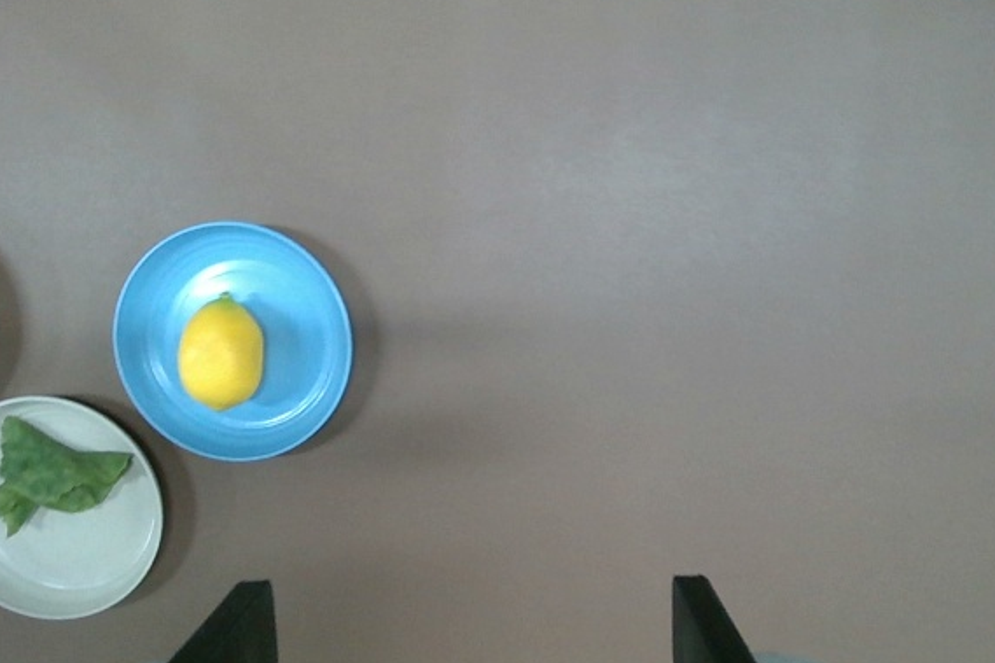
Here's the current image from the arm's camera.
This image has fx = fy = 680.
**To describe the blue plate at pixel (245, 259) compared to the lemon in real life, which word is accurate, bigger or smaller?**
bigger

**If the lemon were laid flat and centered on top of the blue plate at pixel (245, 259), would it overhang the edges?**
no

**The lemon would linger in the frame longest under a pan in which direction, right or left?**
left

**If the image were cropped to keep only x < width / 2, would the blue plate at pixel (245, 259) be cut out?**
no

